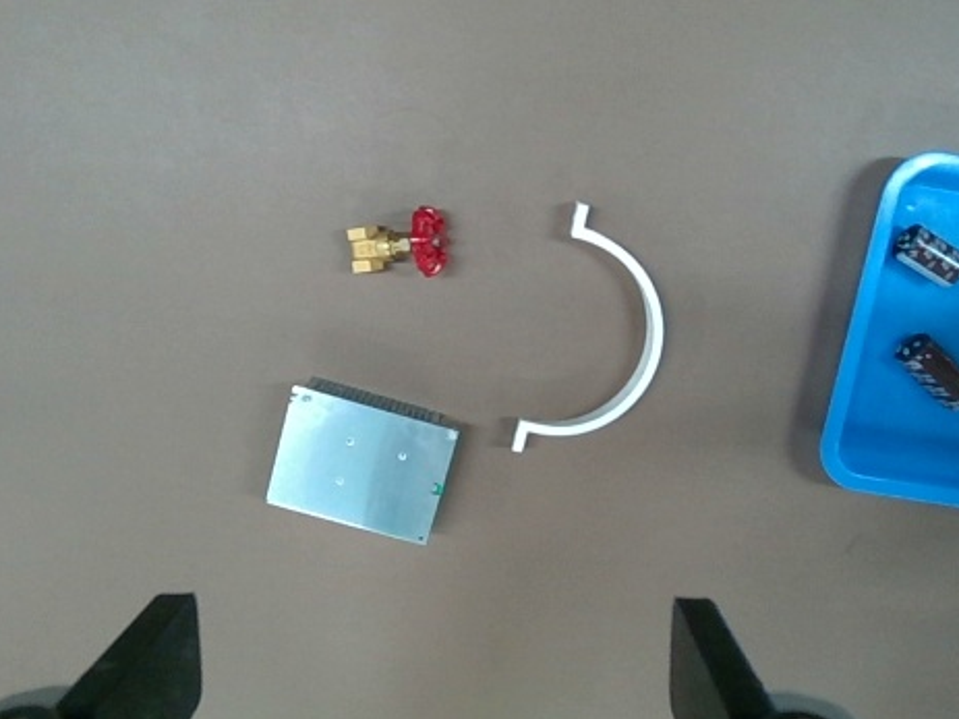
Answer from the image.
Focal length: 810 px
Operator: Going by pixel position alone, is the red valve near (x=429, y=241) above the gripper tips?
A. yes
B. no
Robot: A
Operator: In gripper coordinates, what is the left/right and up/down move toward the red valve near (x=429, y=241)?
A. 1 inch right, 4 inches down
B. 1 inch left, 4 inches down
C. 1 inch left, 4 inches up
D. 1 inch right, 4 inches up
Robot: C
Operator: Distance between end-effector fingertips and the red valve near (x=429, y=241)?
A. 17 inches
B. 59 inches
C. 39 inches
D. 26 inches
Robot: A
